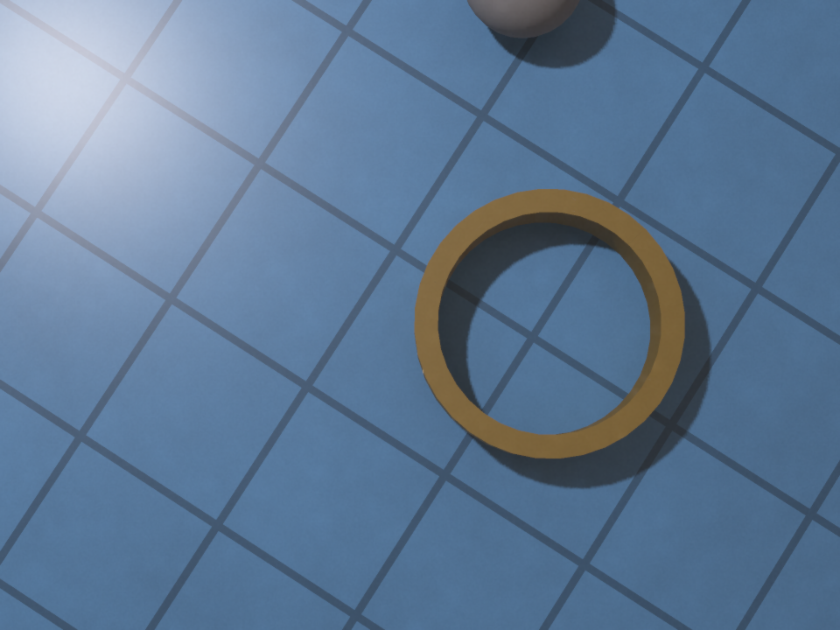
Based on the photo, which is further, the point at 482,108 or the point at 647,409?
the point at 482,108

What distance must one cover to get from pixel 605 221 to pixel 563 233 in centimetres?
2.7

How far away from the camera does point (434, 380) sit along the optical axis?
489mm

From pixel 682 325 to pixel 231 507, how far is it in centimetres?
16.9

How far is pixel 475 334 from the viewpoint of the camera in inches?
20.23

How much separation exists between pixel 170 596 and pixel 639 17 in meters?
0.27

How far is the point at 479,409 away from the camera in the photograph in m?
0.49

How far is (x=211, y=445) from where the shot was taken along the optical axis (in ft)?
1.68

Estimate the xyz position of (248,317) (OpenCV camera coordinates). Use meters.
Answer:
(-0.061, 0.001, 0.515)

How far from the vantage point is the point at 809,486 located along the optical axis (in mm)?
509

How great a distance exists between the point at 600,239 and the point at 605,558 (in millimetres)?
113

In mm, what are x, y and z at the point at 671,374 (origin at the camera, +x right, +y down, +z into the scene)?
(85, 20, 489)

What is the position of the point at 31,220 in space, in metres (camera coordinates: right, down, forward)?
(-0.139, -0.034, 0.518)

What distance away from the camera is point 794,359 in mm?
513

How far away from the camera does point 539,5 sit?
487 mm

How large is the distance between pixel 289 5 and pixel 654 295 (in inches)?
6.62

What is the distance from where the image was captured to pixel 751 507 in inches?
20.02

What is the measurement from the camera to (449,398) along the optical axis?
0.49 m

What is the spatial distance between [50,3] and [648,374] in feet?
0.83
